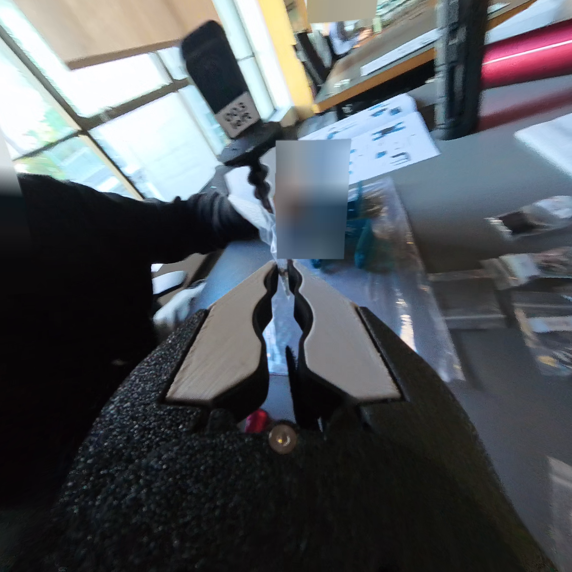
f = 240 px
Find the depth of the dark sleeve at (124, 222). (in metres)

0.414

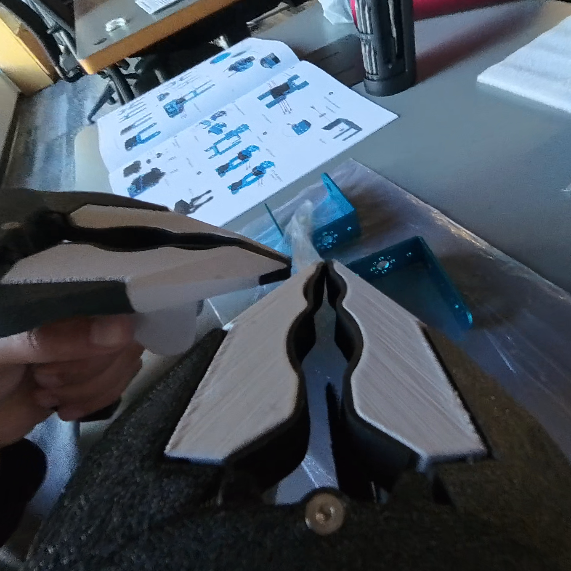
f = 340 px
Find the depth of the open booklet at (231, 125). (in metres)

0.421

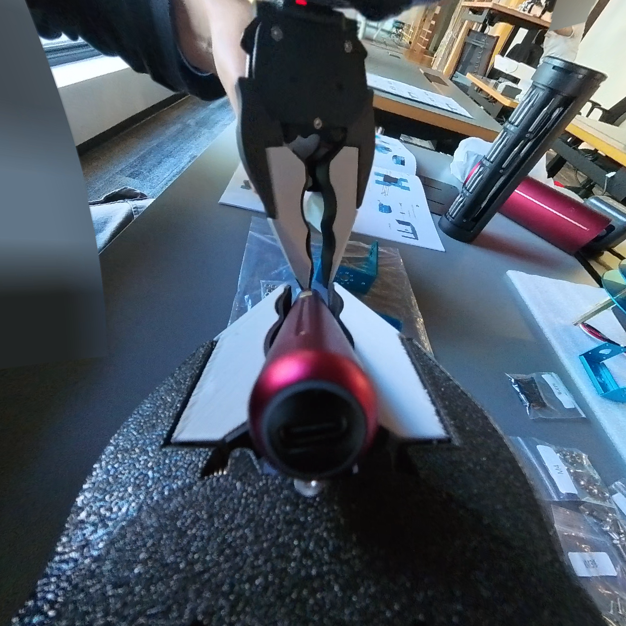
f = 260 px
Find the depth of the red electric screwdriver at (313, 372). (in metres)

0.048

